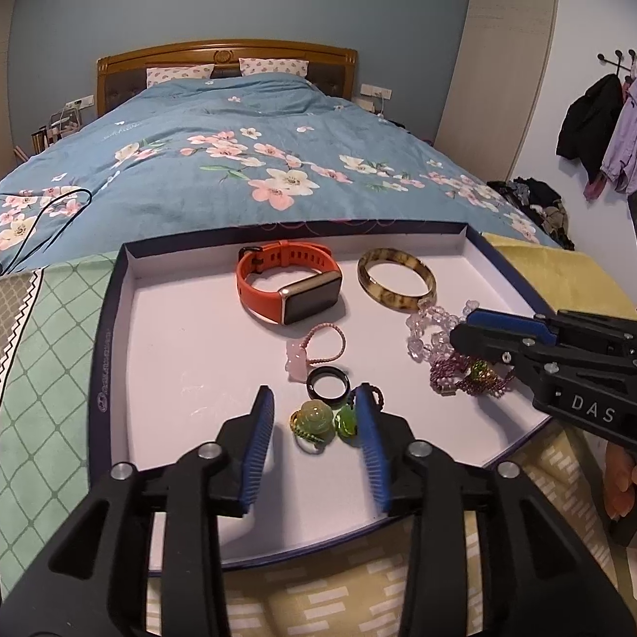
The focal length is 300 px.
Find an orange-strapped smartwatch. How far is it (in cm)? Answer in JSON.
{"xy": [301, 299], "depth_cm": 16.8}
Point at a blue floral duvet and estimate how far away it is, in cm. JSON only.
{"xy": [203, 134], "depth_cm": 59.7}
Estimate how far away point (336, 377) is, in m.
0.158
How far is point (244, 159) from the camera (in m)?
0.500
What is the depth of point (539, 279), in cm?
27.4
